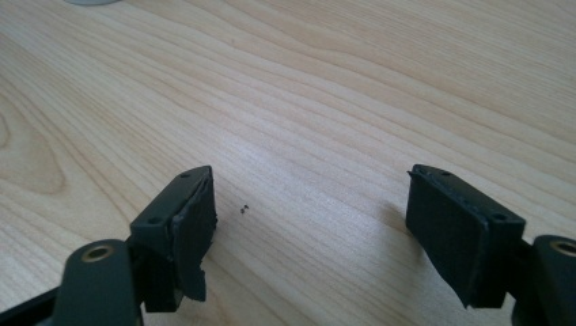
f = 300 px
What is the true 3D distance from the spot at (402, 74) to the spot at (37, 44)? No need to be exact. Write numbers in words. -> One hundred eighty-seven millimetres.
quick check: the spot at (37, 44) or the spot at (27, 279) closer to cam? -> The spot at (27, 279).
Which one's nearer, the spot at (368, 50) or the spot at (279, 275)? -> The spot at (279, 275).
